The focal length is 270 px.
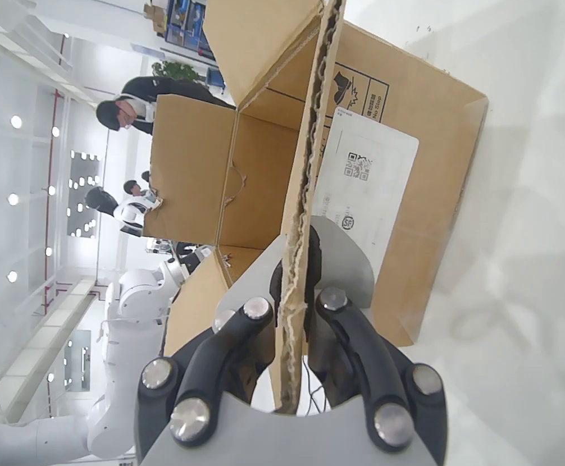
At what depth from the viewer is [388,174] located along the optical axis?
0.185 metres

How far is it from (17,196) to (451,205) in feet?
23.358

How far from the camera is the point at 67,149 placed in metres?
6.071

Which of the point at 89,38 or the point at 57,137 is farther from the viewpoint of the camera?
the point at 57,137

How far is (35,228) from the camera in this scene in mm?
5674

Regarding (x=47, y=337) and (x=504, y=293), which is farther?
(x=47, y=337)

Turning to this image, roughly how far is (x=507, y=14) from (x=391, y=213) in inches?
7.83

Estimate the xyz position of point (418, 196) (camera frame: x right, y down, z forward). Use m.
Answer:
(0.102, -0.028, 0.199)

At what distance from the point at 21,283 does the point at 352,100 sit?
740.5 centimetres

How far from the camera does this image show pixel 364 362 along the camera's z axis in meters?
0.068

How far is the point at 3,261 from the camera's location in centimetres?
478.4

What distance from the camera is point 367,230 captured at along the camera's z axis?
189 mm

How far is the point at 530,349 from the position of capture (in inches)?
6.26

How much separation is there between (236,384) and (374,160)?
15.8 cm

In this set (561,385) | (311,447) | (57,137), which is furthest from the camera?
(57,137)

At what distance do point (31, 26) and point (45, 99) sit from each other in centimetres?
159.4

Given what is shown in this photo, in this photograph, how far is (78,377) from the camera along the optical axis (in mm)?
5823

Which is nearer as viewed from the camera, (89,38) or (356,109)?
(356,109)

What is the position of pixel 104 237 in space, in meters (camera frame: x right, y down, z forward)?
(-4.342, 0.107, 6.596)

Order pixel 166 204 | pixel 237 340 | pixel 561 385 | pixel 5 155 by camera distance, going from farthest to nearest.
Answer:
pixel 5 155, pixel 166 204, pixel 561 385, pixel 237 340

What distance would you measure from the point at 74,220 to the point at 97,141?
1.955 m

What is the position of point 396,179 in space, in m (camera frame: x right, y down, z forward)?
(0.080, -0.039, 0.188)

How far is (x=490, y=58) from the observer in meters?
0.207
